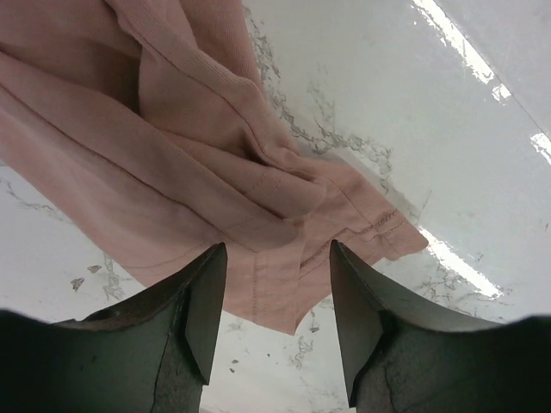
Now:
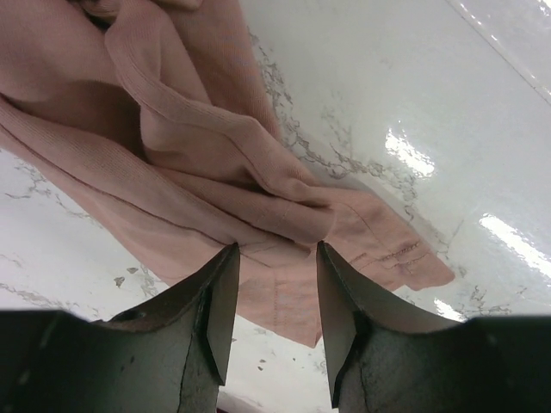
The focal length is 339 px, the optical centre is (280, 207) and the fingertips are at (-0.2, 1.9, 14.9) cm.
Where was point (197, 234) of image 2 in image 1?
[185, 210]
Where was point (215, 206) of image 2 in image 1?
[213, 171]
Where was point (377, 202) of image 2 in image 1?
[357, 175]
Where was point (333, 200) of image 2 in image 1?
[318, 173]
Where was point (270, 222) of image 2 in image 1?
[264, 192]
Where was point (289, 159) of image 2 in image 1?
[282, 128]
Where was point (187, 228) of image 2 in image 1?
[176, 202]
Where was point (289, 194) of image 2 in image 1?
[282, 162]
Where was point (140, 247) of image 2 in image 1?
[116, 230]
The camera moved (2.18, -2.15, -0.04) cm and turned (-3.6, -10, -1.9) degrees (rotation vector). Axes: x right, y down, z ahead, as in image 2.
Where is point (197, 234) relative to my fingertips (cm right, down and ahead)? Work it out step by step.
Same point in image 1: (185, 210)
Lens distortion: small
Without the rotation = (185, 210) rotated by (3.6, 10, 1.9) degrees = (247, 187)
Shift in x = 247 - 197 = 50 px
Pixels from centre = 247 - 280 = -33 px
Depth = (focal length × move right - pixels from centre × move ahead) / shift = (339 × 2.18 - (-33) × (-0.04)) / 50 = (739.02 - 1.32) / 50 = 737.7 / 50 = 14.8 cm
Right of the camera = (x - centre x) × depth / focal length = (197 - 280) × 14.8 / 339 = -3.6 cm
Down from the camera = (y - centre y) × depth / focal length = (234 - 207) × 14.8 / 339 = 1.2 cm
From the fingertips = (right, down, depth) - fingertips = (-3.6, 1.2, 14.8) - (-0.2, 1.9, 14.9) = (-3.4, -0.7, -0.1) cm
Between the fingers? maybe
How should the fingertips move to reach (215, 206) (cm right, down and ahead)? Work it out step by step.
Same point in image 1: (213, 171)
Lens distortion: small
Without the rotation = (213, 171) rotated by (3.6, 10, 1.9) degrees = (274, 149)
Shift in x = 274 - 215 = 59 px
Pixels from centre = 274 - 280 = -6 px
Depth = (focal length × move right - pixels from centre × move ahead) / shift = (339 × 2.18 - (-6) × (-0.04)) / 59 = (739.02 - 0.24) / 59 = 738.78 / 59 = 12.5 cm
Right of the camera = (x - centre x) × depth / focal length = (215 - 280) × 12.5 / 339 = -2.4 cm
Down from the camera = (y - centre y) × depth / focal length = (206 - 207) × 12.5 / 339 = 0.0 cm
From the fingertips = (right, down, depth) - fingertips = (-2.4, 0.0, 12.5) - (-0.2, 1.9, 14.9) = (-2.2, -1.9, -2.4) cm
Between the fingers? no
